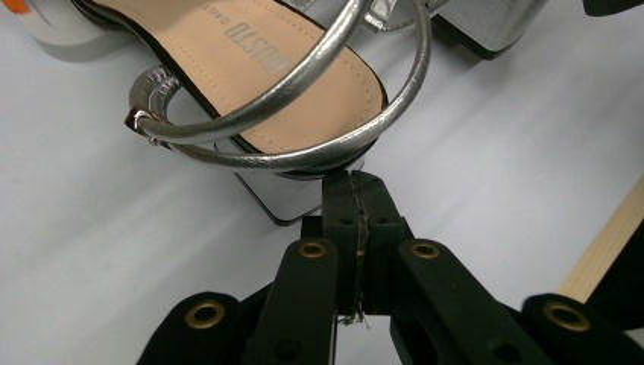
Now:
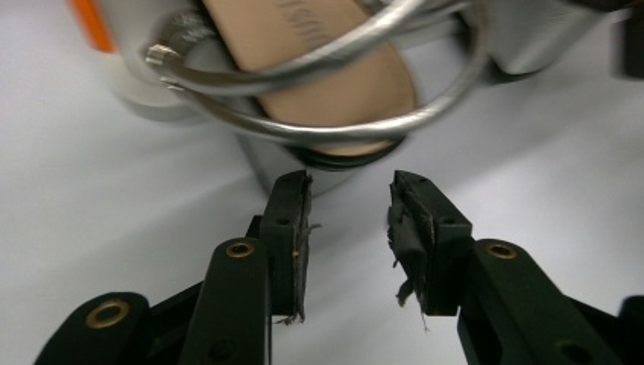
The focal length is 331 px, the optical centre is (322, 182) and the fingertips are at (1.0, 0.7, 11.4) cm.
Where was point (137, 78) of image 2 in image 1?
[53, 27]
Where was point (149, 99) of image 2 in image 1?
[65, 39]
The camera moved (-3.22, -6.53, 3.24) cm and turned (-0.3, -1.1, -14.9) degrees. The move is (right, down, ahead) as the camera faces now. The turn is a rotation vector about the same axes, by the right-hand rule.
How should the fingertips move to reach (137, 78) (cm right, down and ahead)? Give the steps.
In image 1: (53, 27)
Lens distortion: small
Without the rotation = (53, 27) rotated by (0.3, 1.1, 14.9) degrees = (111, -35)
Shift in y = -35 − 78 = -113 px
Pixels from centre = -35 − 182 = -217 px
Depth = (focal length × move down − pixels from centre × move ahead) ÷ shift = (331 × (-6.53) − (-217) × 3.24) ÷ (-113) = (-2161.43 − (-703.08)) ÷ (-113) = -1458.35 ÷ (-113) = 12.9 cm
Right of the camera = (x − centre x) × depth ÷ focal length = (137 − 322) × 12.9 ÷ 331 = -7.2 cm
Down from the camera = (y − centre y) × depth ÷ focal length = (78 − 182) × 12.9 ÷ 331 = -4.1 cm
From the fingertips = (right, down, depth) − fingertips = (-7.2, -4.1, 12.9) − (1.0, 0.7, 11.4) = (-8.2, -4.8, 1.5) cm
Would the fingertips close on that exact spot? no
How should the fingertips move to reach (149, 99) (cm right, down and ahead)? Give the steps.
In image 1: (65, 39)
Lens distortion: small
Without the rotation = (65, 39) rotated by (0.3, 1.1, 14.9) degrees = (119, -21)
Shift in y = -21 − 99 = -120 px
Pixels from centre = -21 − 182 = -203 px
Depth = (focal length × move down − pixels from centre × move ahead) ÷ shift = (331 × (-6.53) − (-203) × 3.24) ÷ (-120) = (-2161.43 − (-657.72)) ÷ (-120) = -1503.71 ÷ (-120) = 12.5 cm
Right of the camera = (x − centre x) × depth ÷ focal length = (149 − 322) × 12.5 ÷ 331 = -6.5 cm
Down from the camera = (y − centre y) × depth ÷ focal length = (99 − 182) × 12.5 ÷ 331 = -3.1 cm
From the fingertips = (right, down, depth) − fingertips = (-6.5, -3.1, 12.5) − (1.0, 0.7, 11.4) = (-7.5, -3.8, 1.1) cm
Would the fingertips close on that exact spot? no
